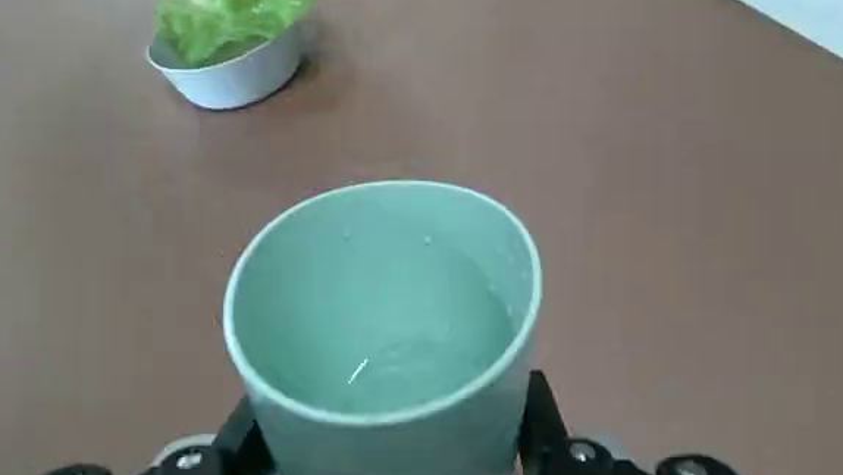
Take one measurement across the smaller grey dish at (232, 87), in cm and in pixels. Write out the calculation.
True span ≈ 9.9 cm
Edges: (164, 75), (300, 63)
Span in pixels = √((300 − 164)² + (75 − 63)²) = 137 px
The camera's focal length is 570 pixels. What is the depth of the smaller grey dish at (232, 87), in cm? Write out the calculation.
Depth = focal length × true span / span in pixels = 570 × 9.9 / 137 = 41.2 cm
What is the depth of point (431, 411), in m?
0.10
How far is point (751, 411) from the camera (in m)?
0.23
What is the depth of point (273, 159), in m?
0.39
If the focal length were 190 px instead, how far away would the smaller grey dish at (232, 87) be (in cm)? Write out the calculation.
Depth = focal length × true span / span in pixels = 190 × 9.9 / 137 = 13.7 cm
